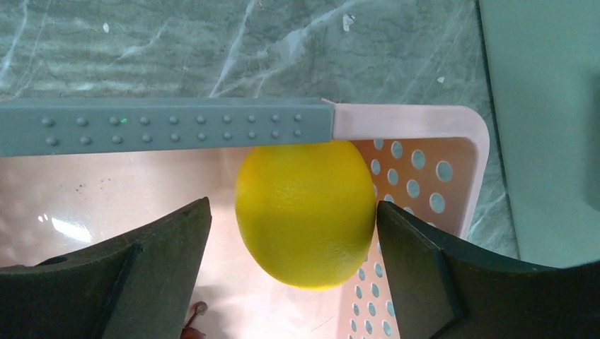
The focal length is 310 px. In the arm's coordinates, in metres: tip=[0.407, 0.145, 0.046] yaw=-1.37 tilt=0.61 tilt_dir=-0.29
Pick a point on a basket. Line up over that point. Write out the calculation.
Basket: pixel (78, 198)
Going straight down, the gripper lands at: (293, 206)
Error right in the image: about -0.100 m
Error up in the image: about 0.005 m
Image right, in the arm's axes = (cos(yaw), sin(yaw)) = (cos(-1.37), sin(-1.37)) = (0.199, -0.980)
Image up, in the arm's axes = (-sin(yaw), cos(yaw)) = (0.980, 0.199)
Move = error right * image right + error up * image up = -0.100 * (0.199, -0.980) + 0.005 * (0.980, 0.199) = (-0.015, 0.099) m
Target = tip + move = (0.407, 0.145) + (-0.015, 0.099) = (0.392, 0.244) m
Length of the move = sqrt((-0.015)^2 + 0.099^2) = 0.100 m
Lined up before the move (within 0.02 m)? 0.100 >= 0.02, so no
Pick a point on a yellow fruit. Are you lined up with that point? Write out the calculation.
Yellow fruit: pixel (305, 194)
Going straight down, the gripper lands at: (293, 206)
Error right in the image: about -0.002 m
Error up in the image: about 0.018 m
Image right, in the arm's axes = (cos(yaw), sin(yaw)) = (cos(-1.37), sin(-1.37)) = (0.199, -0.980)
Image up, in the arm's axes = (-sin(yaw), cos(yaw)) = (0.980, 0.199)
Move = error right * image right + error up * image up = -0.002 * (0.199, -0.980) + 0.018 * (0.980, 0.199) = (0.017, 0.006) m
Target = tip + move = (0.407, 0.145) + (0.017, 0.006) = (0.424, 0.151) m
Length of the move = sqrt(0.017^2 + 0.006^2) = 0.018 m
Lined up (within 0.02 m)? 0.018 < 0.02, so yes
